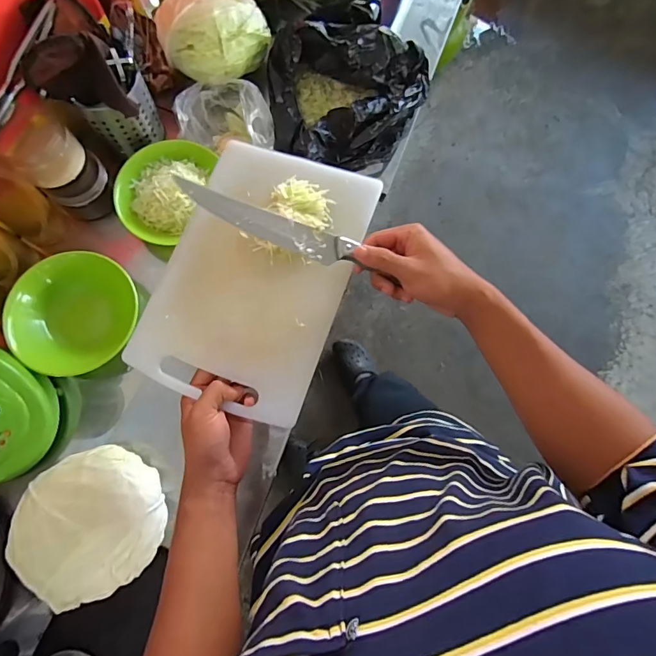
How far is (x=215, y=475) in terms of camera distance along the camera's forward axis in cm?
44.6

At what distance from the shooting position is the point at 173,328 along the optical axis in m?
0.473

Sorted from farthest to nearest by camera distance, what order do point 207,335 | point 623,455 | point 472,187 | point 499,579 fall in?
point 472,187
point 207,335
point 623,455
point 499,579

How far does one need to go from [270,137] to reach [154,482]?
537mm

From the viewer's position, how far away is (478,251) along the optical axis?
1.564m

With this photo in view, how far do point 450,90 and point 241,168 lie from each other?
1.488 m

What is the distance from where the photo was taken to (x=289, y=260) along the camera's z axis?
1.607 feet

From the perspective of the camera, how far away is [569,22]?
5.426ft

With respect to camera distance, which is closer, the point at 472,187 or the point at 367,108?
the point at 367,108

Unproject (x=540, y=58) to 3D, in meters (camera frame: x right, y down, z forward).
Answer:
(0.917, -1.166, 1.754)

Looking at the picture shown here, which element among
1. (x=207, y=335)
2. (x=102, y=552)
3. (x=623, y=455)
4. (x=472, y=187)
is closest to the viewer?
(x=623, y=455)

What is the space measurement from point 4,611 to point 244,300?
513 mm

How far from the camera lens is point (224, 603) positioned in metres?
0.422

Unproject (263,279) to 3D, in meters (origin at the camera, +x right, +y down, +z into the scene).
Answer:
(-0.073, -0.057, 0.481)

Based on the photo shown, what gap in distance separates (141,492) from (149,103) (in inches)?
21.82

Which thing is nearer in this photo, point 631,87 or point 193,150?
point 193,150

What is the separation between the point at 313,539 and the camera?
36.8cm

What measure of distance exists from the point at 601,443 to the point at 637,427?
0.109 ft

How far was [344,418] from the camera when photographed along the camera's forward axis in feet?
4.565

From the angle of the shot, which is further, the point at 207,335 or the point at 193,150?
the point at 193,150

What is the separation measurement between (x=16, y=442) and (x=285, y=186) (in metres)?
0.473

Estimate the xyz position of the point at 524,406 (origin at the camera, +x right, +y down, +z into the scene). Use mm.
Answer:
(196, 76, 443)

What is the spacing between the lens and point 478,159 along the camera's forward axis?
1569 millimetres
